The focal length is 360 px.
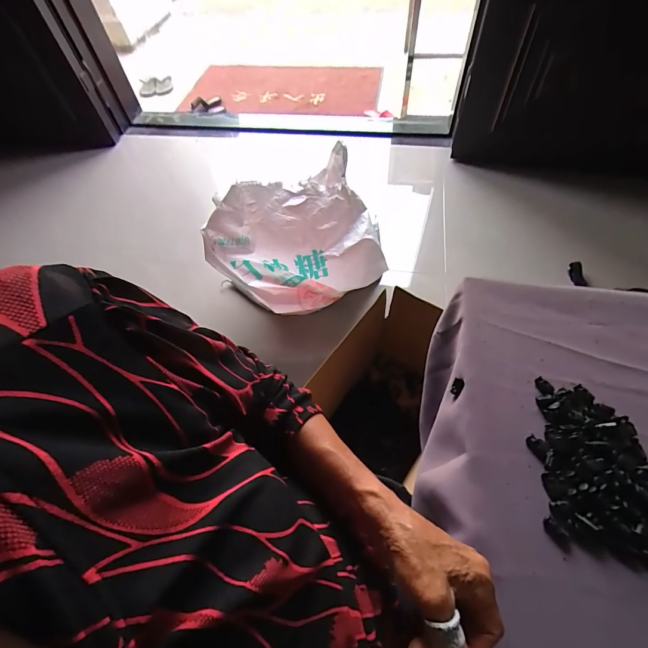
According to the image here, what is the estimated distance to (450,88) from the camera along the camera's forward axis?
208.0 cm

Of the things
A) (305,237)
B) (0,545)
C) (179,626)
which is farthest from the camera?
(305,237)

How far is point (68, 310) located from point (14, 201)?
6.738 ft

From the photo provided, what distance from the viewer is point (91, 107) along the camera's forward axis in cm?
159.3

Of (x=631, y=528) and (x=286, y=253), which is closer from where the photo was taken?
(x=631, y=528)

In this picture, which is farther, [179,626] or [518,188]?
[518,188]

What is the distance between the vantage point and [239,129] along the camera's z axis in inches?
63.88

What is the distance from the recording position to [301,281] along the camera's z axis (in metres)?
0.93

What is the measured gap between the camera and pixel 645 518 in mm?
314

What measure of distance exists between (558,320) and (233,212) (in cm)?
69.9

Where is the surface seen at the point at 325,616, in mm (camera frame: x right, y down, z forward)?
(1, 200, 243)

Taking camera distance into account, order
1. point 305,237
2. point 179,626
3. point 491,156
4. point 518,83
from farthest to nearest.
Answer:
point 491,156 → point 518,83 → point 305,237 → point 179,626

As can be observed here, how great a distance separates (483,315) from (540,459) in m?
0.17

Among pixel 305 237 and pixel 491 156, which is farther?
pixel 491 156

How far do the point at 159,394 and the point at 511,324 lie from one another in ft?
1.33

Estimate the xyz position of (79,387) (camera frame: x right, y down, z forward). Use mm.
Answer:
(-109, 28, 158)

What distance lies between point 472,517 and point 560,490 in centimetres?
8.7

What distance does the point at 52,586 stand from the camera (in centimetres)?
12.5

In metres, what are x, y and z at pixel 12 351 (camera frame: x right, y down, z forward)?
(-0.126, 0.011, 0.143)

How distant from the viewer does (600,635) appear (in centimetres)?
28.7

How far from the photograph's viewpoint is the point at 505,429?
0.38 metres

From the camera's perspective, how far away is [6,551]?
11.9 centimetres

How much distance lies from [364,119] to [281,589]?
2.05m
